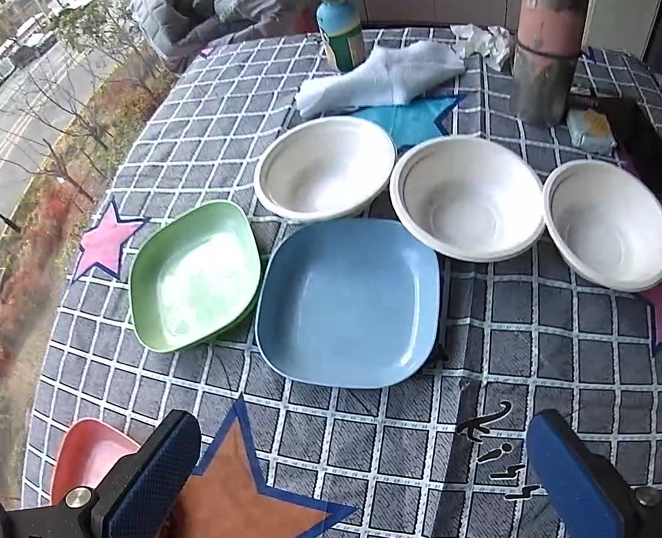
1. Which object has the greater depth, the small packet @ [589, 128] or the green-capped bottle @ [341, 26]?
green-capped bottle
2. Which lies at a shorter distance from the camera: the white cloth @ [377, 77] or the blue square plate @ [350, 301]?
blue square plate
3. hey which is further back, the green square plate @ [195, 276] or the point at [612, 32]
point at [612, 32]
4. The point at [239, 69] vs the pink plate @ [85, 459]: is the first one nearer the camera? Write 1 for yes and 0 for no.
0
